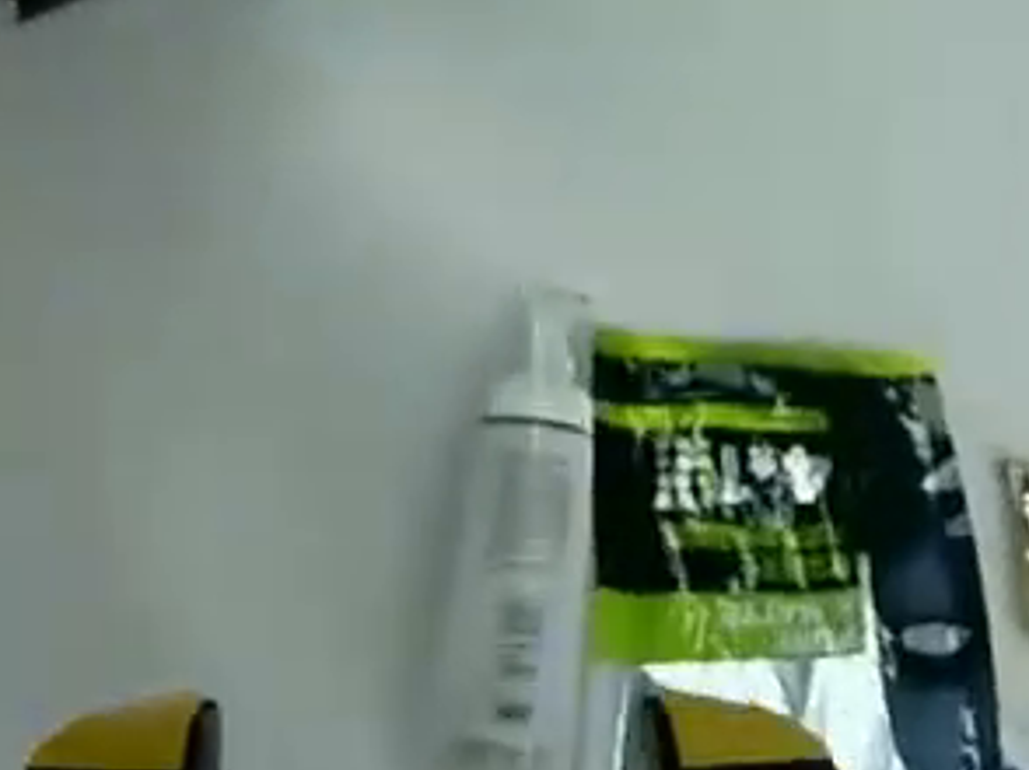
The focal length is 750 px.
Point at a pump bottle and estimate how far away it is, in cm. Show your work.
Location: (516, 554)
Edges: (455, 544), (588, 551)
Apparent span = √((588 - 455)² + (551 - 544)²) = 133 px
Physical span ≈ 2.8 cm
Depth = focal length · physical span / apparent span = 750 · 2.8 / 133 = 15.8 cm
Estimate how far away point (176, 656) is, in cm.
16.9
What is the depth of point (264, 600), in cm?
17.7
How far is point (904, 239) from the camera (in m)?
0.238
